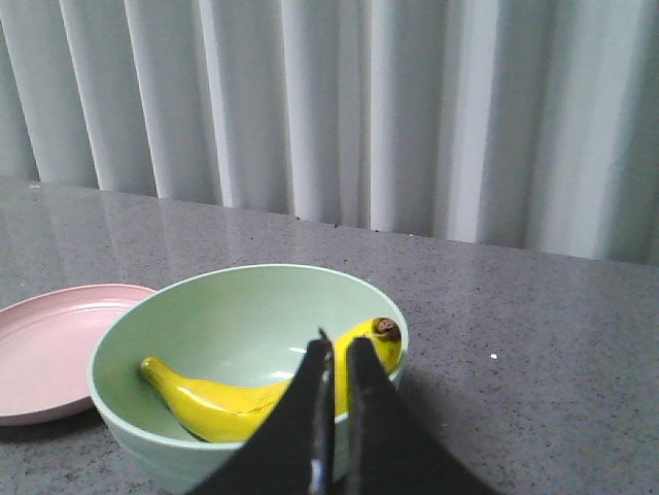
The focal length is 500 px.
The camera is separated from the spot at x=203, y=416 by 32.3 cm.
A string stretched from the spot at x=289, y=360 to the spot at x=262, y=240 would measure 32.9 cm.
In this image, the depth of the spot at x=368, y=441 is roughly 7.3 cm.
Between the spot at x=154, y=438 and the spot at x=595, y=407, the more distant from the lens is the spot at x=595, y=407.
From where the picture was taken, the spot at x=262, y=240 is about 71.5 cm away.
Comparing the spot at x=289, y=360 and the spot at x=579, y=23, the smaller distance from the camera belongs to the spot at x=289, y=360.
